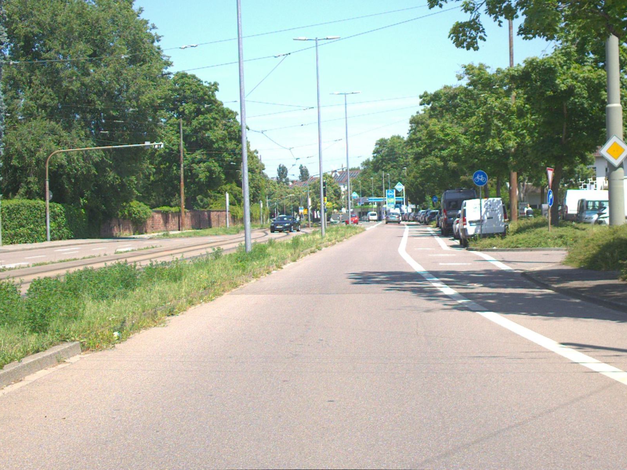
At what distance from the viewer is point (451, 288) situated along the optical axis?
24.3 metres

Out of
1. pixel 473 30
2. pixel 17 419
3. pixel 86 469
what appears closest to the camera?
pixel 86 469

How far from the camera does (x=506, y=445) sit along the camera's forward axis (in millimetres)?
8796

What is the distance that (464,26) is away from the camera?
27.3 meters

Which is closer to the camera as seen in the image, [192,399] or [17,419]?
[17,419]

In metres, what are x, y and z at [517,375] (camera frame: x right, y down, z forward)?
(1.87, 1.28, 12.34)

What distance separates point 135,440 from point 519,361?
5.50m

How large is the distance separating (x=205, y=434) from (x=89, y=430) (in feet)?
2.80

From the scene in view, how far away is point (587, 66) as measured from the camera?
47.7m

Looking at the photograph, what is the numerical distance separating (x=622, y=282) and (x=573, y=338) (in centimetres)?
874

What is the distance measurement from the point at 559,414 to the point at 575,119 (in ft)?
134

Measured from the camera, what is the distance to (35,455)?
8.45m

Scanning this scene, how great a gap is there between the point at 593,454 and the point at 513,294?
14.7 metres

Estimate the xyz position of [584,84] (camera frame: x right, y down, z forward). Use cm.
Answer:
(982, -543, 4863)

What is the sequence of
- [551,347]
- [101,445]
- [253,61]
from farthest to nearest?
[253,61] > [551,347] > [101,445]

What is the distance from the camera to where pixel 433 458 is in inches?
326

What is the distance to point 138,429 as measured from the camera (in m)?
9.41

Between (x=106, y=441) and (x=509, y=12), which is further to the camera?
(x=509, y=12)

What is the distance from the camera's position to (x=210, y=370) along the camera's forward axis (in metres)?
12.7

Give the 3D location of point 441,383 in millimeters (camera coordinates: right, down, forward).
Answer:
(1136, 1311, 11934)

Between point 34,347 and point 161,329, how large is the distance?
11.4 feet

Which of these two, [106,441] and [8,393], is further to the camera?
[8,393]

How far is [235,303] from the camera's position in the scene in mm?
21291
